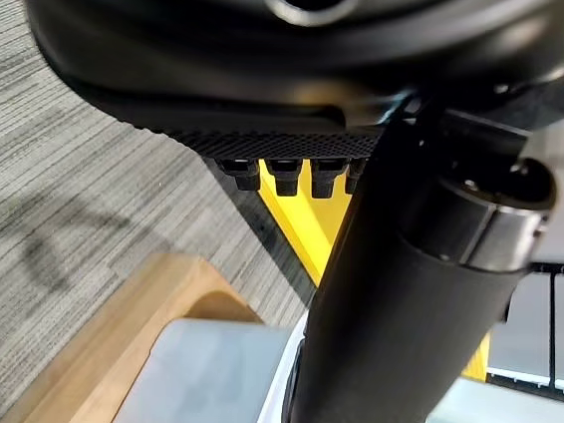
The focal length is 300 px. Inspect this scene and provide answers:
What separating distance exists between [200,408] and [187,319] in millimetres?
158

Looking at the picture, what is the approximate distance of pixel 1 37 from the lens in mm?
514

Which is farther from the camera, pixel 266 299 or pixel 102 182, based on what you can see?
pixel 266 299

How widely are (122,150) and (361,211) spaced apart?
2.252ft

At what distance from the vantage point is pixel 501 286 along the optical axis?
5.9 cm

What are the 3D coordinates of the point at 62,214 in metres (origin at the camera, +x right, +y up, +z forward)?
(-0.394, -0.007, 0.580)

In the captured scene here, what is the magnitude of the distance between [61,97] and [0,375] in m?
0.481

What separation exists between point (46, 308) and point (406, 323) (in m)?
0.686

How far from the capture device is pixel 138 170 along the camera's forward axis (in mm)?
671

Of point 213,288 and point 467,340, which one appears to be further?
point 213,288

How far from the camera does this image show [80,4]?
49 millimetres

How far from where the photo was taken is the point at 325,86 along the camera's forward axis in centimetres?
5.7

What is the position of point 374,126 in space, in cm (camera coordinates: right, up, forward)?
(2.0, 1.9, 6.5)

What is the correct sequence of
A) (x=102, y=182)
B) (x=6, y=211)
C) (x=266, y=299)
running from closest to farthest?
(x=6, y=211) < (x=102, y=182) < (x=266, y=299)

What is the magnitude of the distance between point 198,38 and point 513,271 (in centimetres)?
7.4

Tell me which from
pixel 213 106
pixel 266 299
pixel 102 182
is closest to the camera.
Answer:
pixel 213 106

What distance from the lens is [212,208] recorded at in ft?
2.639

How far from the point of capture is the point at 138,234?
67.3 cm

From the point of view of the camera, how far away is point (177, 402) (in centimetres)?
44.8

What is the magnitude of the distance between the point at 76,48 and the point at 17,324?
66.7cm

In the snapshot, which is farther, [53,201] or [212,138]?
[53,201]

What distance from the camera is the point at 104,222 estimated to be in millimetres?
629

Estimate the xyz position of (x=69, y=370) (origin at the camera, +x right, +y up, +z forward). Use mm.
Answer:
(-347, -261, 517)
